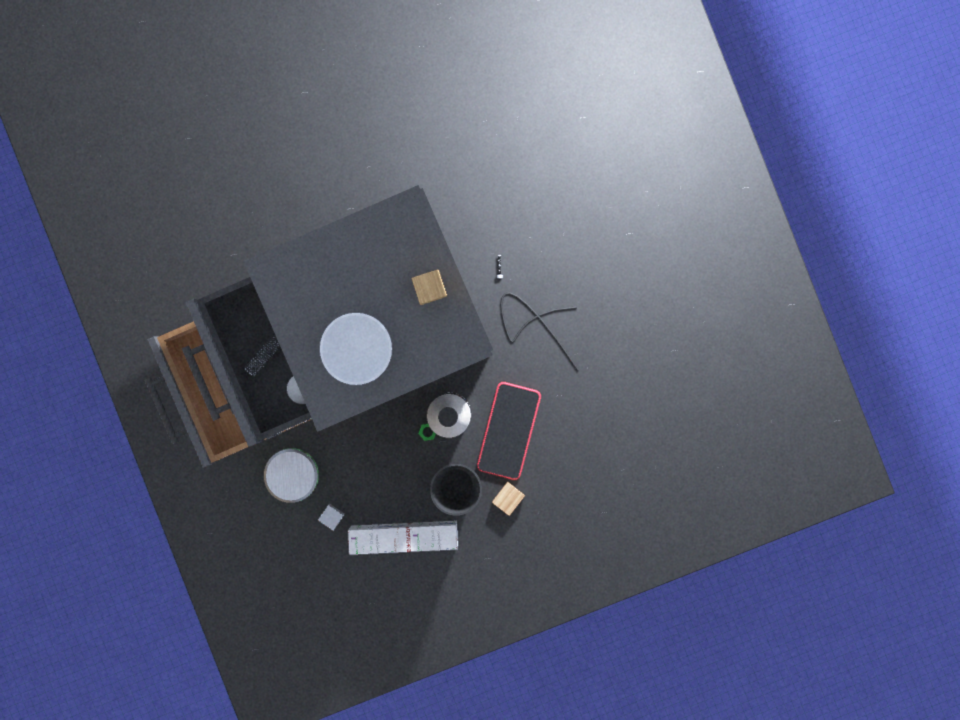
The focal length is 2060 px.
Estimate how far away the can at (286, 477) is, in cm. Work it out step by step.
Actual size ≈ 8.6 cm
Edges: (267, 487), (315, 463)
Apparent size = sqrt((315 - 267)^2 + (487 - 463)^2) = 54 px
Depth = focal length * actual size / apparent size = 2060 * 8.6 / 54 = 328.1 cm
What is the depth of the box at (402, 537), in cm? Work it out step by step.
Actual size ≈ 16.7 cm
Edges: (349, 540), (456, 535)
Apparent size = sqrt((456 - 349)^2 + (540 - 535)^2) = 107 px
Depth = focal length * actual size / apparent size = 2060 * 16.7 / 107 = 321.5 cm
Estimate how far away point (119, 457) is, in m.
4.171
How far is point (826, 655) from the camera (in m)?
4.172
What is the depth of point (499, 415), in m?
3.290
